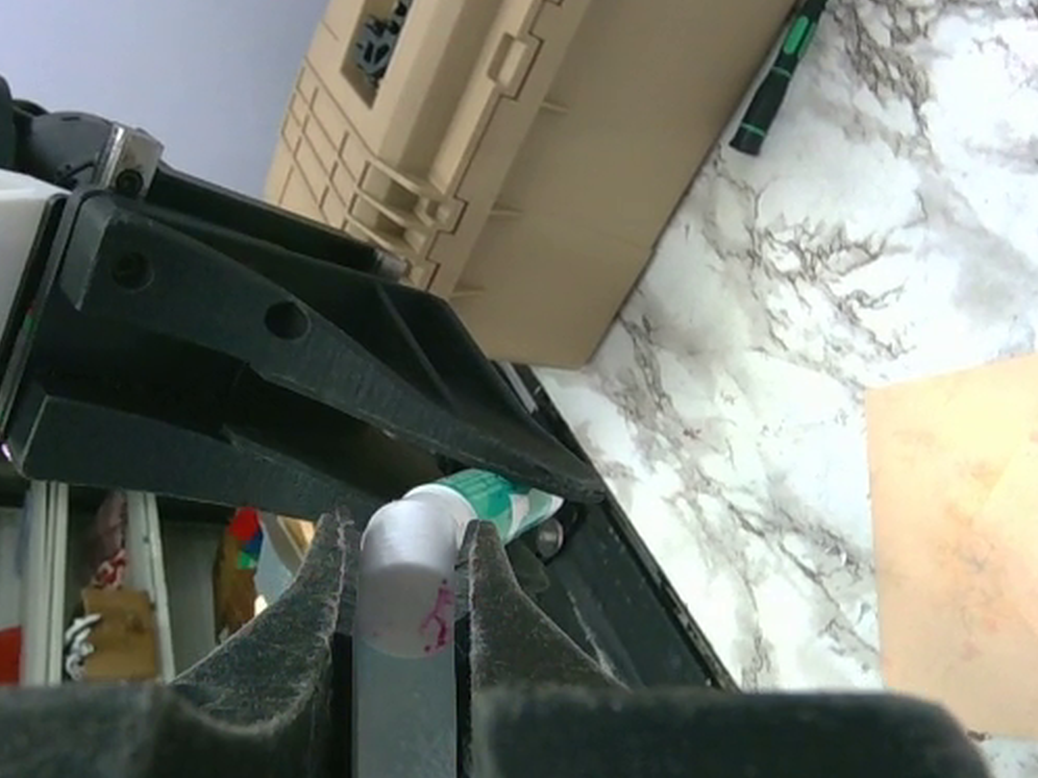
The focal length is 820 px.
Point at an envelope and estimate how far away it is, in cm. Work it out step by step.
Pixel: (993, 459)
Edge pixels: (993, 363), (993, 733)
Size in the image = 733 - 363 = 370 px
Actual size ≈ 16.1 cm
Depth = focal length × actual size / size in the image = 820 × 16.1 / 370 = 35.7 cm
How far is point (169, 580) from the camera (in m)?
2.993
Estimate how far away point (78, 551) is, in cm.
277.4
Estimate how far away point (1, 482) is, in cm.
270.5
